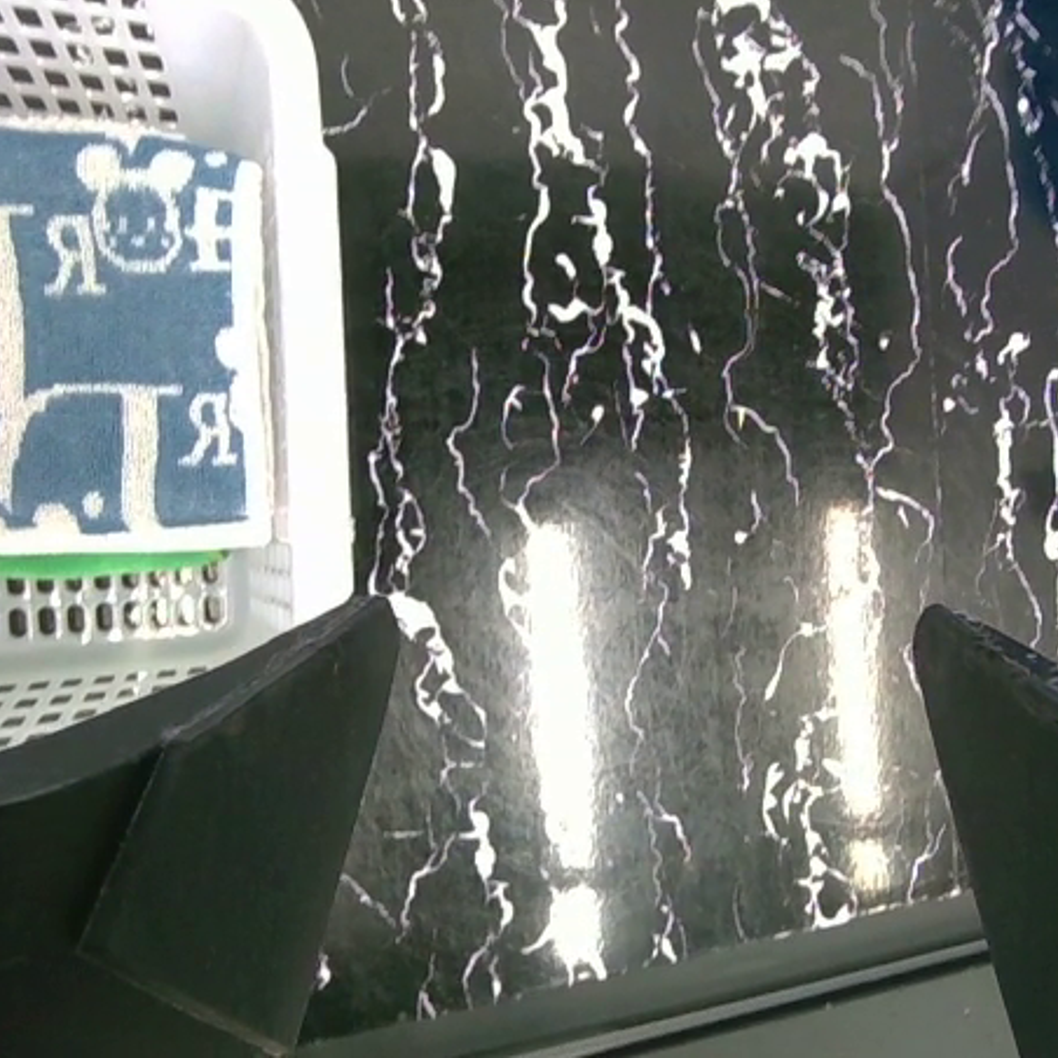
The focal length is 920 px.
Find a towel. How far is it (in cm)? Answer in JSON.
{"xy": [87, 260], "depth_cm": 27.4}
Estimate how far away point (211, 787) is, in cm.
9.0
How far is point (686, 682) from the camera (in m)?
0.428
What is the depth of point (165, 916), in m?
0.082
